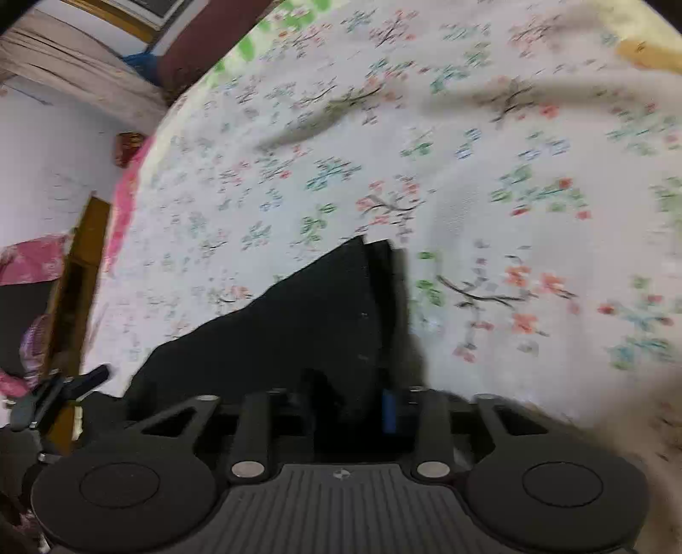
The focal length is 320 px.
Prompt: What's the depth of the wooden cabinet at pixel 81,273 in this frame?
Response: 1.025 m

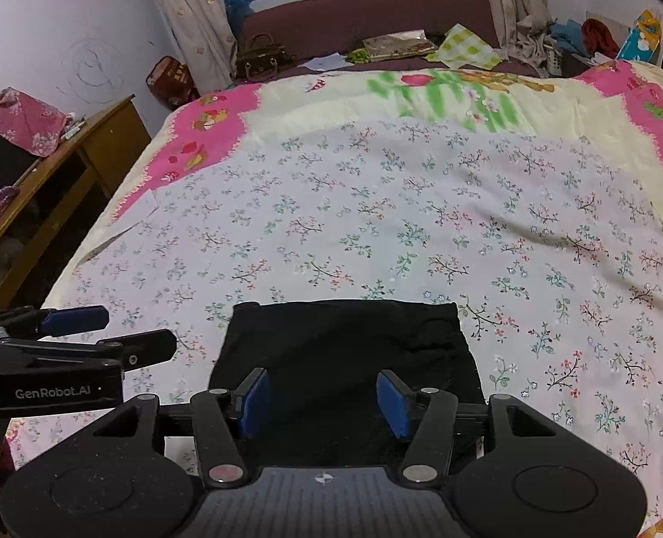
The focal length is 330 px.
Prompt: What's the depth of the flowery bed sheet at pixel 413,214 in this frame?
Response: 0.475 m

